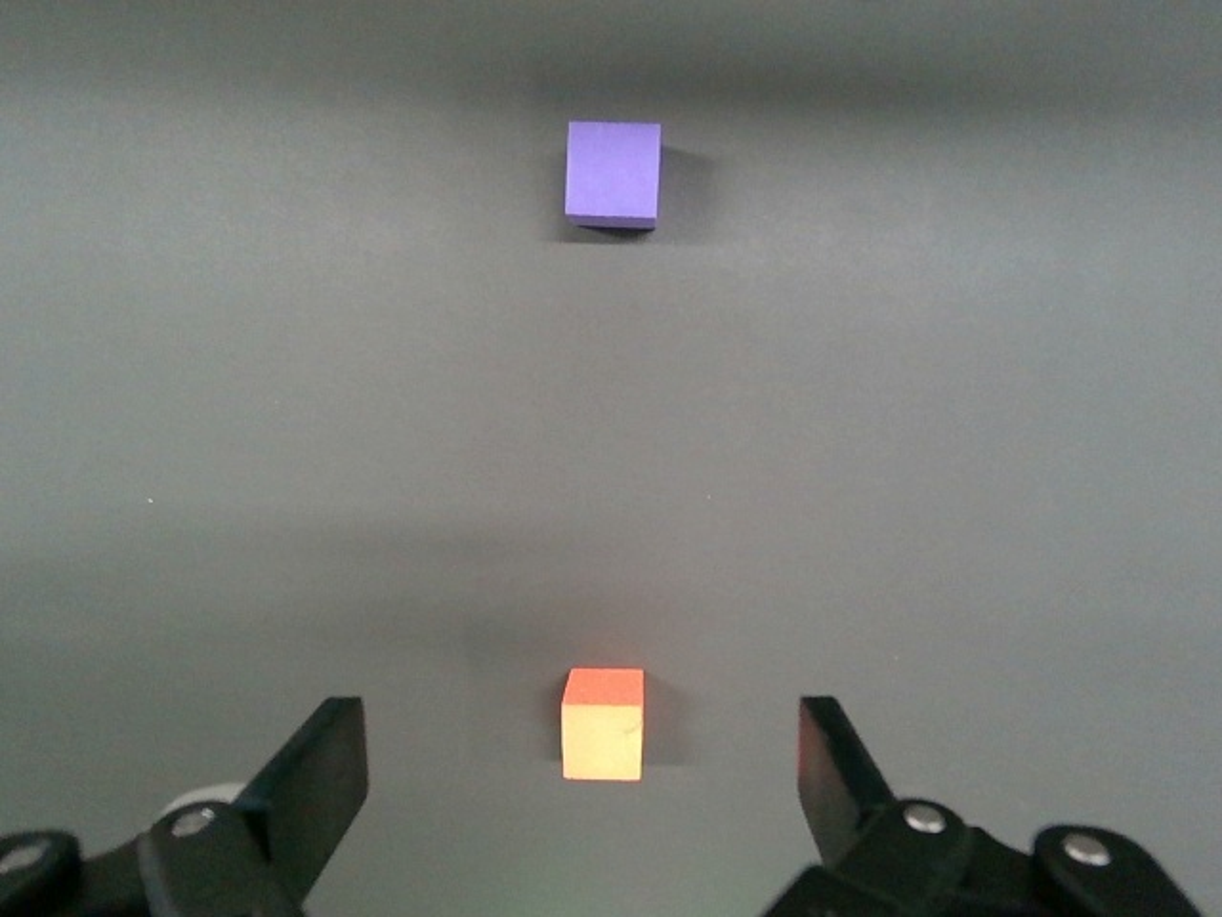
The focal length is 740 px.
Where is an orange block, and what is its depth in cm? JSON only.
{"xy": [604, 698], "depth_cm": 57.6}
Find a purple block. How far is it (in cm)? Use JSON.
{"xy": [613, 157], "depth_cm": 49.0}
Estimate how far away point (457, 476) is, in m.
0.594
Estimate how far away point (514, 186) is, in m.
0.551
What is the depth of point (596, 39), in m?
0.529
